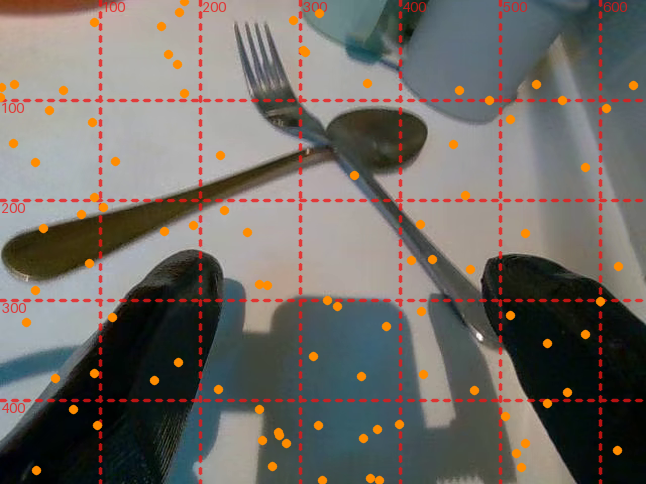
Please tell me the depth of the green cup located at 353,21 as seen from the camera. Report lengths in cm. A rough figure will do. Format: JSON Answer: {"value_cm": 25}
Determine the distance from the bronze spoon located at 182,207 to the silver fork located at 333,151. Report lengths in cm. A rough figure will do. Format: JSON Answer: {"value_cm": 7}
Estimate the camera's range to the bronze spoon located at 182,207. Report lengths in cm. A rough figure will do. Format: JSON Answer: {"value_cm": 14}
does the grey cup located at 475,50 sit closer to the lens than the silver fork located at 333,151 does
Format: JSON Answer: {"value": false}
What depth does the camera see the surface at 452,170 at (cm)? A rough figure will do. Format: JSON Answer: {"value_cm": 21}
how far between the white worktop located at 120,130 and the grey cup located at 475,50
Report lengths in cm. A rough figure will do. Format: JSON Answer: {"value_cm": 19}
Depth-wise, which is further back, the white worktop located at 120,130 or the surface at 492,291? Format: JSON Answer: {"value": "white worktop located at 120,130"}
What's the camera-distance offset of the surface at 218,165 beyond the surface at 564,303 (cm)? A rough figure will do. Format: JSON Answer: {"value_cm": 8}
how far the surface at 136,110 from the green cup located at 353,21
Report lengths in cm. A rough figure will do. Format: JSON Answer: {"value_cm": 15}
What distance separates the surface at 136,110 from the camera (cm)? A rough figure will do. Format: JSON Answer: {"value_cm": 16}
